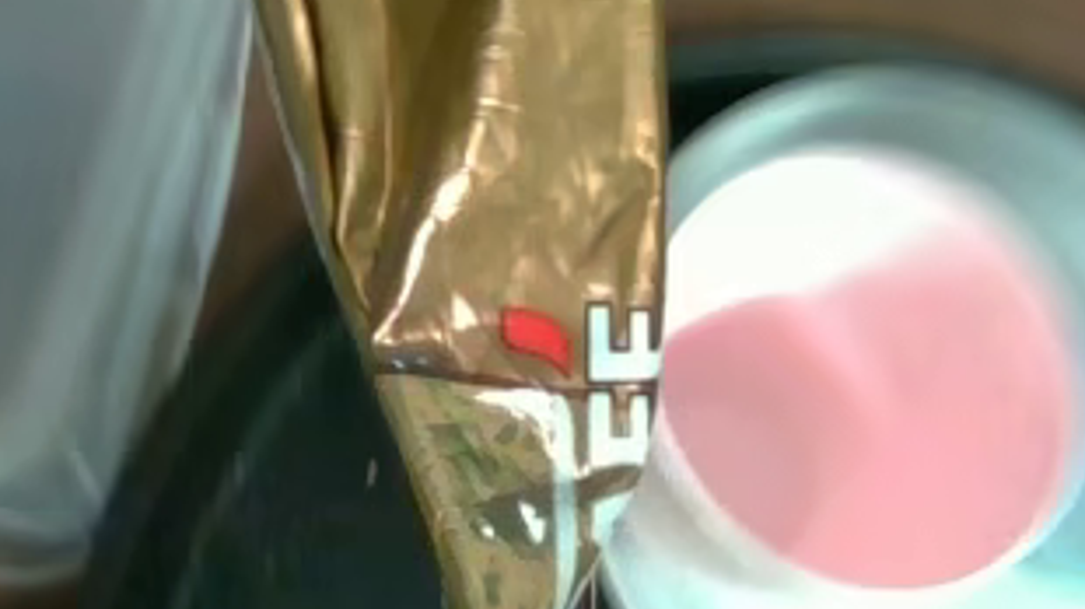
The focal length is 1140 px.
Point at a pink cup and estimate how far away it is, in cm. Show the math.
Position in the image: (925, 327)
Opposite edges: (858, 587), (895, 158)
Size in pixels = √((895 − 858)² + (587 − 158)²) = 431 px
Real size ≈ 7.4 cm
Distance = focal length × real size / size in pixels = 1140 × 7.4 / 431 = 19.6 cm
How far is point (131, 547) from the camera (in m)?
0.23
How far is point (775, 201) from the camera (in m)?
0.20
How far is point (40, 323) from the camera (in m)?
0.25
